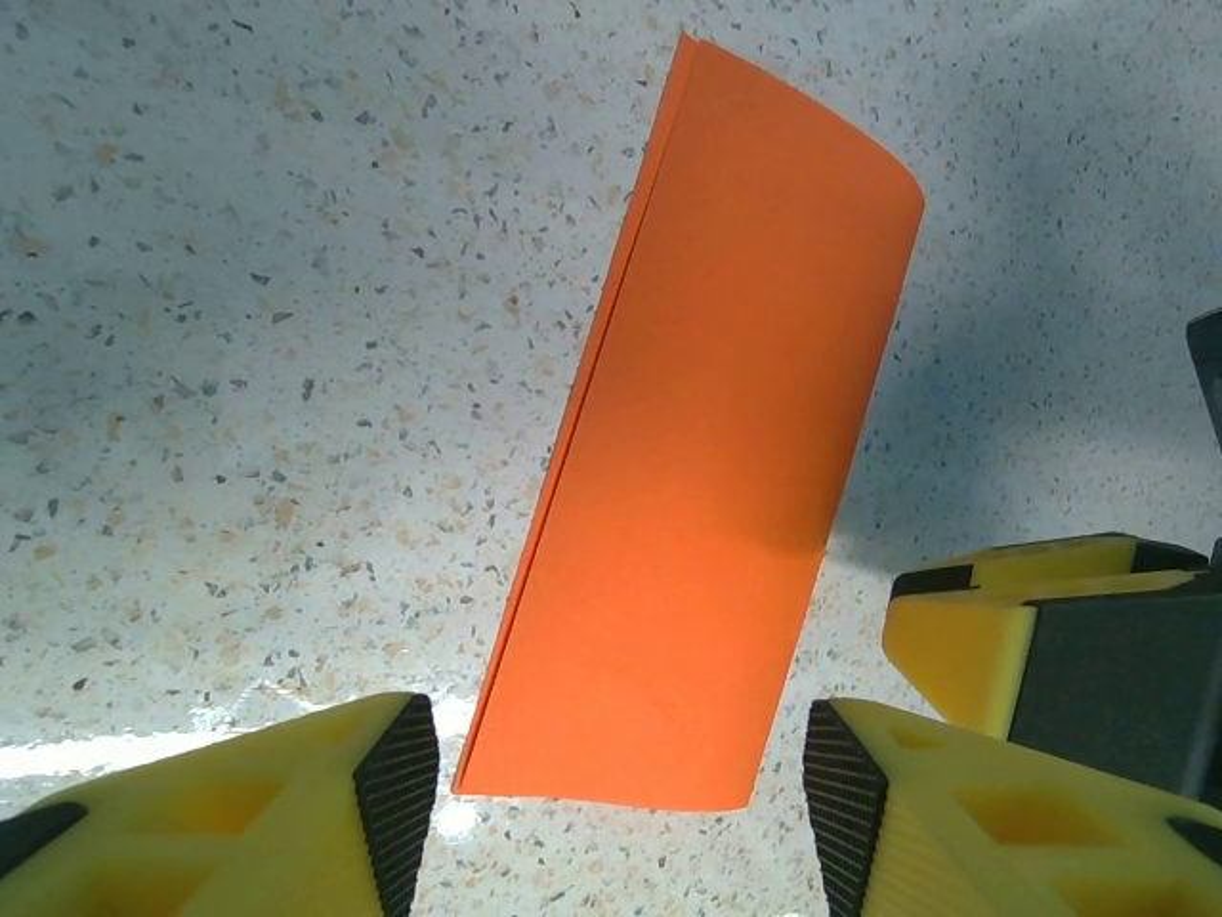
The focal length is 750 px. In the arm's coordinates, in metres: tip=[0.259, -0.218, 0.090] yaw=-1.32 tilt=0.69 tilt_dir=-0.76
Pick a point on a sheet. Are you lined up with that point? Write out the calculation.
Sheet: pixel (707, 478)
Spot straight below the gripper: (408, 576)
Gap right in the picture ≈ 0.081 m
Gap up in the picture ≈ 0.014 m
Picture right, in the arm's axes = (cos(yaw), sin(yaw)) = (cos(-1.32), sin(-1.32)) = (0.248, -0.969)
Picture up, in the arm's axes = (-sin(yaw), cos(yaw)) = (0.969, 0.248)
Move = gap right × picture right + gap up × picture up = 0.081 × (0.248, -0.969) + 0.014 × (0.969, 0.248) = (0.034, -0.075) m
Target = tip + move = (0.259, -0.218) + (0.034, -0.075) = (0.293, -0.293) m
Length of the move = √(0.034² + (-0.075)²) = 0.082 m
Lined up (within 0.02 m)? 0.082 ≥ 0.02, so no
